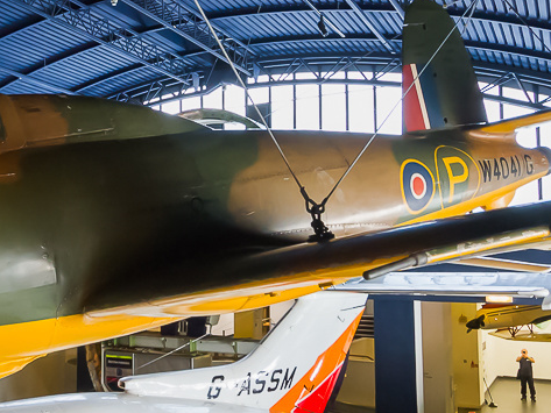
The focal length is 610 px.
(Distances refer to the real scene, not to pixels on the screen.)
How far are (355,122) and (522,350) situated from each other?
37.8 feet

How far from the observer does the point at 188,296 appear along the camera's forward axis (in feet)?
8.46

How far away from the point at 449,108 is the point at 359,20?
43.3 ft

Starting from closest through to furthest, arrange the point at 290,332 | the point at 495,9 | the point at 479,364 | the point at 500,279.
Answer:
the point at 500,279 → the point at 290,332 → the point at 495,9 → the point at 479,364

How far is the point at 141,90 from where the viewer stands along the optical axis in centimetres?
2453

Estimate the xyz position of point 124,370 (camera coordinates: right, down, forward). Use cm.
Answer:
(-441, 479, 1733)

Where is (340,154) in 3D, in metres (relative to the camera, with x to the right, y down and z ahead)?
(0.40, -0.35, 4.26)

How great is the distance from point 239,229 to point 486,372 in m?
25.3

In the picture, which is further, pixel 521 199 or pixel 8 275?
pixel 521 199

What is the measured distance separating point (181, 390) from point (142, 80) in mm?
17891

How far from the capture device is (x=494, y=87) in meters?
23.1

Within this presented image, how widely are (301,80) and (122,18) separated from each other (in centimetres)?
745

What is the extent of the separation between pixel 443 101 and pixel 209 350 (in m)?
9.33

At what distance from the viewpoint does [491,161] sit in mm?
6541

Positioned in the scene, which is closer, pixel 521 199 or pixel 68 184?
pixel 68 184

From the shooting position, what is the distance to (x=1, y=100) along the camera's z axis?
2946 mm

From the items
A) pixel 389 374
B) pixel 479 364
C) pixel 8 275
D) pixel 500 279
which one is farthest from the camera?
pixel 479 364

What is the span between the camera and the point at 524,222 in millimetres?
2743

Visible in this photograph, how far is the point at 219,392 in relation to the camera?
859 cm

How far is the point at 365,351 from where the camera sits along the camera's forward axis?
730 inches

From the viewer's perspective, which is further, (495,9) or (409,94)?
(495,9)

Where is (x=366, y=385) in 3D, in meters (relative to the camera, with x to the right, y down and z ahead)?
(2.44, 5.10, 18.29)

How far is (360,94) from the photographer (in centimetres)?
2373
